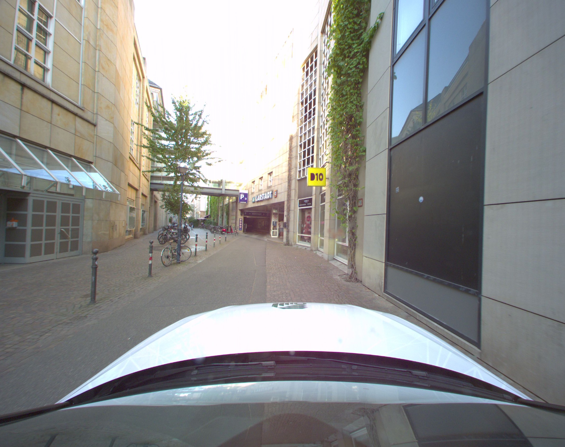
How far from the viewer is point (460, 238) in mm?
2716

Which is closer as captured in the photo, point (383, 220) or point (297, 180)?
point (383, 220)

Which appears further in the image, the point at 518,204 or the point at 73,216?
the point at 73,216

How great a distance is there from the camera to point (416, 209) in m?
3.54

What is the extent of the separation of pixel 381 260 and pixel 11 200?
1133 cm

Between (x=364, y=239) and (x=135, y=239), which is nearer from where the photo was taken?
(x=364, y=239)

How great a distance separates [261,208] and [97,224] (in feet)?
52.4

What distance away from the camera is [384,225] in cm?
450

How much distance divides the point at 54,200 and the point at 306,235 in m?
11.6

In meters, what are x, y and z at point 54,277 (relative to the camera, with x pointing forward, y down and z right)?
(5.65, 1.44, -6.20)

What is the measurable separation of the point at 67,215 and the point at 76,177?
1.87 m

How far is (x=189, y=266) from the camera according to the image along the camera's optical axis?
7.94 meters

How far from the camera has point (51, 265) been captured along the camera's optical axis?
267 inches

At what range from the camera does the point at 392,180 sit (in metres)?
4.26

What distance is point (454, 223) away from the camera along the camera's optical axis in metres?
2.78

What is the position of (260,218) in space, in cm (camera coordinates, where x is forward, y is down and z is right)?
(2938, -57, -359)

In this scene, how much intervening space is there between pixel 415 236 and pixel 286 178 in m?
13.1

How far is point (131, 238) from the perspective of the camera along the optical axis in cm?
1599

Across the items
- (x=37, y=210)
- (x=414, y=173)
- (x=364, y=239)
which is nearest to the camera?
(x=414, y=173)

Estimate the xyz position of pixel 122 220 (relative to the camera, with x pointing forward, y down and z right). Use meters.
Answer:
(12.37, -0.13, -9.57)

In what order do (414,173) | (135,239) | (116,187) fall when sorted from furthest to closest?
1. (135,239)
2. (116,187)
3. (414,173)

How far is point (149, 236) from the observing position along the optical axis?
2004 centimetres

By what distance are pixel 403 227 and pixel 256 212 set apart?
2604 centimetres
